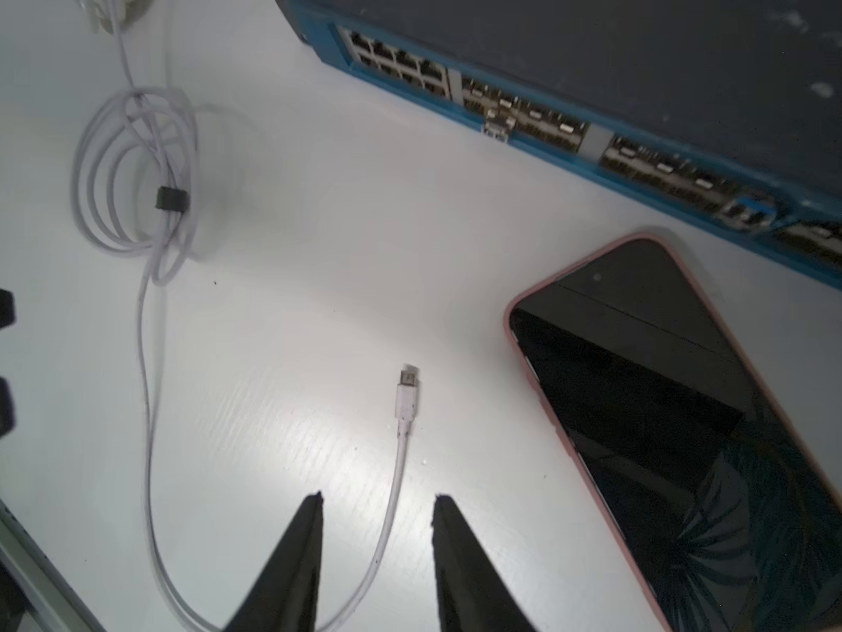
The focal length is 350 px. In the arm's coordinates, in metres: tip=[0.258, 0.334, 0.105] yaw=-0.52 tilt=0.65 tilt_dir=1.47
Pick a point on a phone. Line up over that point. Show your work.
Phone: pixel (747, 549)
Going straight down, the gripper lands at: (431, 439)
Gap right in the image: about 0.123 m
Gap up in the image: about -0.029 m
Image right, in the arm's axes = (cos(yaw), sin(yaw)) = (cos(-0.52), sin(-0.52)) = (0.868, -0.497)
Image up, in the arm's axes = (-sin(yaw), cos(yaw)) = (0.497, 0.868)
Move = gap right * image right + gap up * image up = 0.123 * (0.868, -0.497) + (-0.029) * (0.497, 0.868) = (0.092, -0.086) m
Target = tip + move = (0.258, 0.334) + (0.092, -0.086) = (0.350, 0.248) m
Length of the move = sqrt(0.092^2 + (-0.086)^2) = 0.126 m
Lined up before moving (within 0.02 m)? 0.126 >= 0.02, so no
